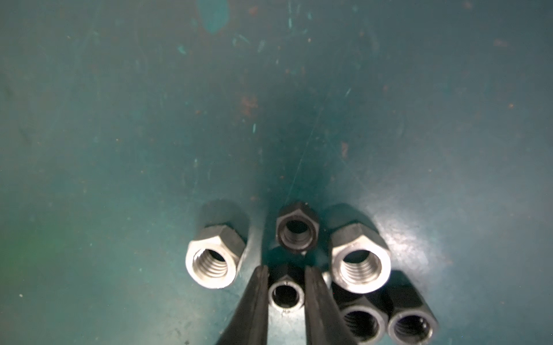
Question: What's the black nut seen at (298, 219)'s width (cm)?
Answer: Approx. 1.8 centimeters.

